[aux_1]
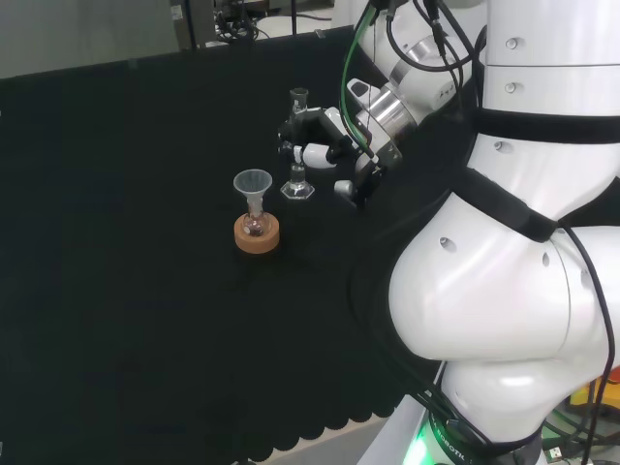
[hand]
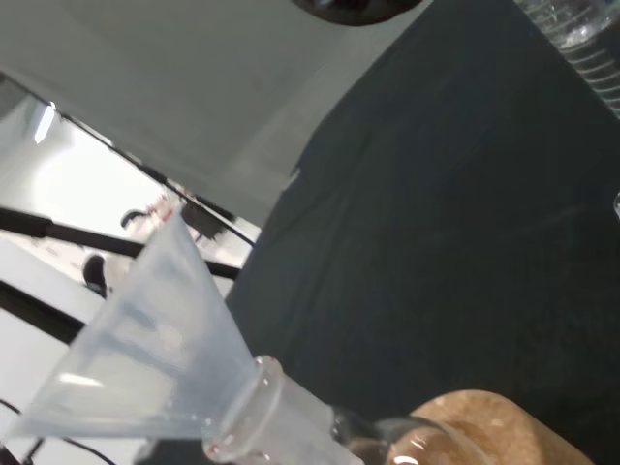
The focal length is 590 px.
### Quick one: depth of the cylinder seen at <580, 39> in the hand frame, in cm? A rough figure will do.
13cm.

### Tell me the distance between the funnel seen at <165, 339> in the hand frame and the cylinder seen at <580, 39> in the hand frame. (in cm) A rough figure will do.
11cm.

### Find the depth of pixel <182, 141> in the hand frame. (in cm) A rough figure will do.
189cm.

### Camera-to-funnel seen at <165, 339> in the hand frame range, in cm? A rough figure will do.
12cm.

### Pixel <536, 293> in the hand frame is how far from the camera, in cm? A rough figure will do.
22cm.

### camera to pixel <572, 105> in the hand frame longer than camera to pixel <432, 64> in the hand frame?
Nope.

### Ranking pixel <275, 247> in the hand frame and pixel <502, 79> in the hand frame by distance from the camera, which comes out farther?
Pixel <275, 247> in the hand frame.

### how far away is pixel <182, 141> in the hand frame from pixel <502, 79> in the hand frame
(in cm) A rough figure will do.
161cm.

